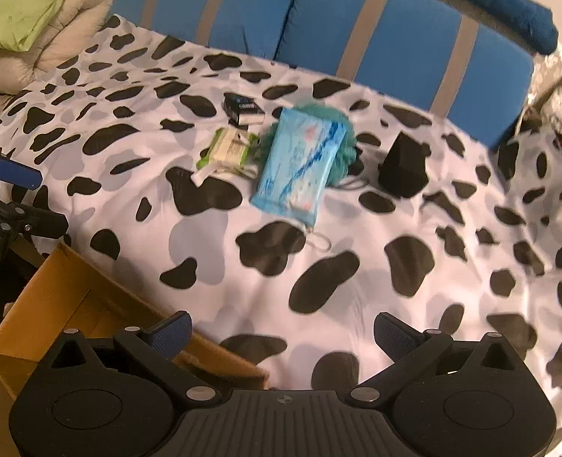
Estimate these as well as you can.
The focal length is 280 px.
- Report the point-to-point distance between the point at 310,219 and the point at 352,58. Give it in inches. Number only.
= 17.6
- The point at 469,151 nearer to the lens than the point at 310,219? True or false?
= false
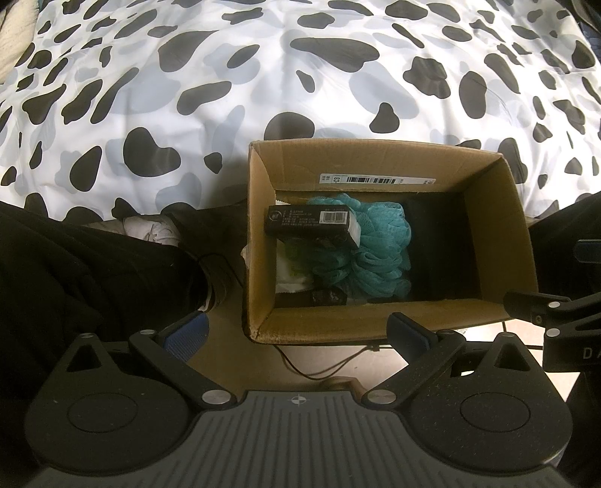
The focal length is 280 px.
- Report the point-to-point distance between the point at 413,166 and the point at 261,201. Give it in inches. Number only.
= 6.1
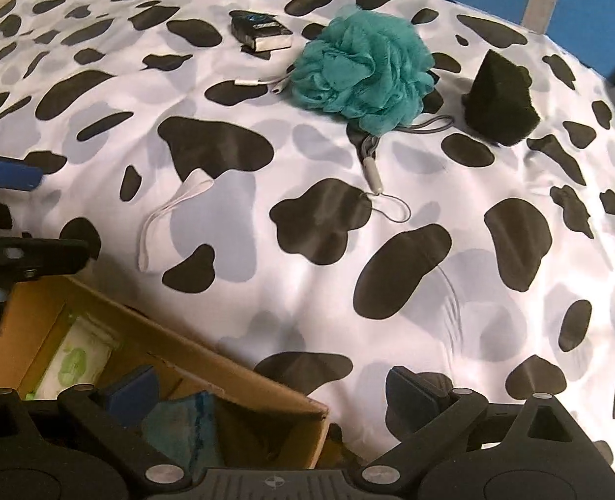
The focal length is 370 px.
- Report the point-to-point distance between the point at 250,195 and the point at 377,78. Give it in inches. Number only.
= 5.5
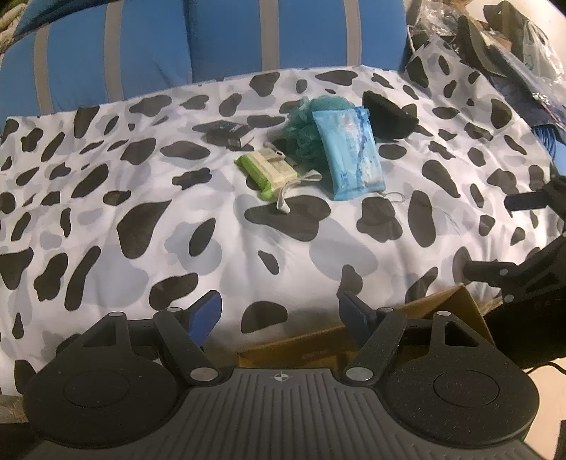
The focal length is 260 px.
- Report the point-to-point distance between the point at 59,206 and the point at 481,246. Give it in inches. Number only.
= 27.1
